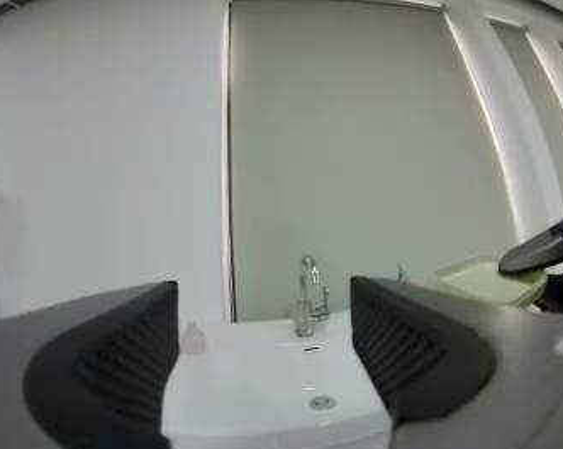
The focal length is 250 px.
between the spot at pixel (387, 138) and the sink at (272, 380) which is further from camera
=> The spot at pixel (387, 138)
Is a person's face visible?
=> No, there isn't one.
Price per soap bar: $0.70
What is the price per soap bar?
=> $0.70
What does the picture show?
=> A white sink with a metal faucet in front of pale blinds or panels, seen between two dark gripper fingers.
Estimate the distance from the camera to the spot at pixel (433, 227).
=> 43.6 in
